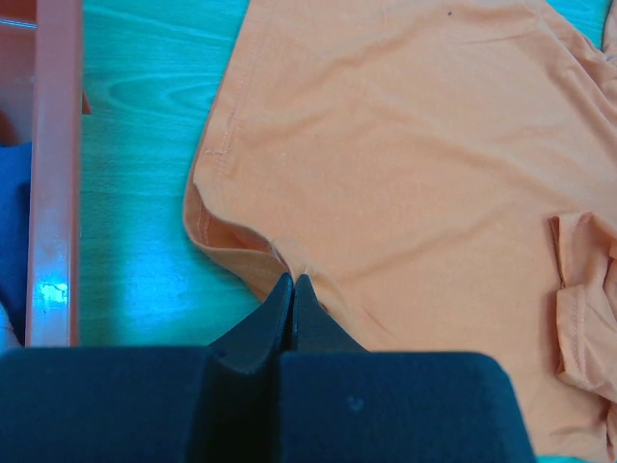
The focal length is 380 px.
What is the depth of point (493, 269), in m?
0.292
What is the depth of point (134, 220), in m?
0.211
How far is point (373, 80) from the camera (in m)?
0.293
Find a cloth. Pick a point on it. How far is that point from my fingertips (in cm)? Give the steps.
Where the fingertips would meet: pixel (294, 283), depth: about 14.9 cm
Cloth: pixel (15, 158), depth: about 14.5 cm
Ahead = object depth - fingertip depth = 14.5 - 14.9 = -0.4 cm
Right of the fingertips: about -10.8 cm
Down from the fingertips: about -4.9 cm
Distance = sqrt(ahead^2 + right^2 + down^2) = sqrt((-0.4)^2 + (-10.8)^2 + (-4.9)^2) = 11.9 cm
